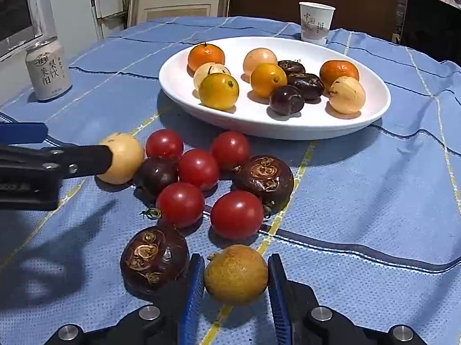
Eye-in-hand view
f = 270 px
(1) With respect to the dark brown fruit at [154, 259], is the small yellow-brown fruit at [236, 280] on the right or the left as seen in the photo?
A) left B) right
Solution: B)
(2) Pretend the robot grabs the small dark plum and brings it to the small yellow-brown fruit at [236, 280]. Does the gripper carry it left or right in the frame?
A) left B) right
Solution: B)
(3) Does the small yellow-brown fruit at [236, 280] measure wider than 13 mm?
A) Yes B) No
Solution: A)
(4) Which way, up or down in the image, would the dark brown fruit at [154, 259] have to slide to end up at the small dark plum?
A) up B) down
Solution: A)
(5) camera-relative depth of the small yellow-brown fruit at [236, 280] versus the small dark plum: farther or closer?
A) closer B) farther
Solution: A)
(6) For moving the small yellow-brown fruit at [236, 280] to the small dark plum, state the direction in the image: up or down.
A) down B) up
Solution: B)
